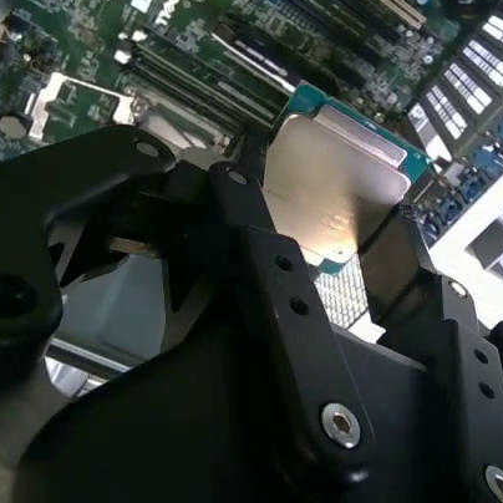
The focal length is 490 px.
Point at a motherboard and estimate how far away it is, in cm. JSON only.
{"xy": [182, 18], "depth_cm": 35.8}
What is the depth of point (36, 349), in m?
0.06
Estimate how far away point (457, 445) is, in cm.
7.2
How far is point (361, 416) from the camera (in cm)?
6.6
